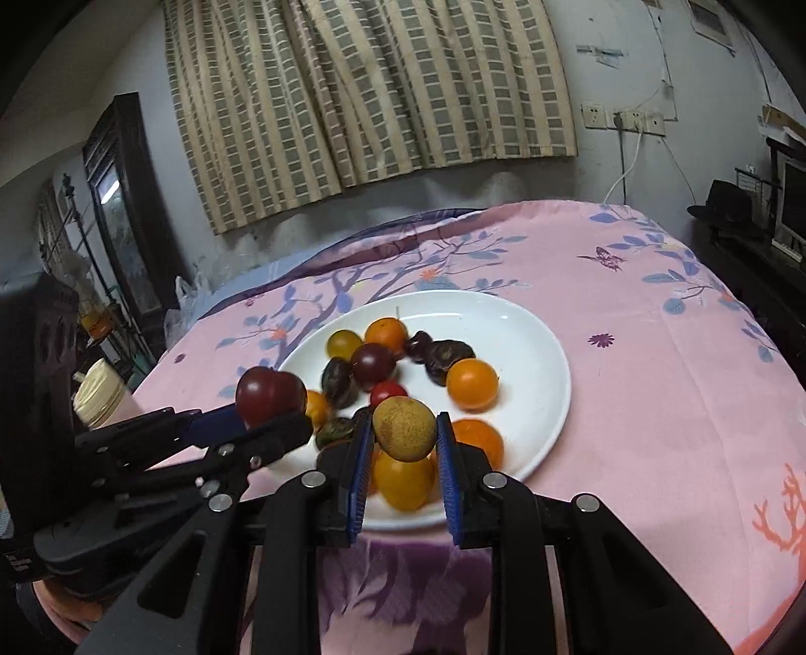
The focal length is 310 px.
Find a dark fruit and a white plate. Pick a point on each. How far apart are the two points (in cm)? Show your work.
Dark fruit: pixel (373, 365), depth ≈ 25.5 cm
White plate: pixel (505, 335), depth ≈ 27.8 cm
Difference in the image plane ≈ 12.1 cm
Depth difference = 27.8 - 25.5 = 2.3 cm
Straight-line distance = √(difference in the image plane² + depth difference²) = √(12.1² + 2.3²) = 12.3 cm
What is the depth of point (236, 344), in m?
0.427
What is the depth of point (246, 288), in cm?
55.3
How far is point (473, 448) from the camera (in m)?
0.099
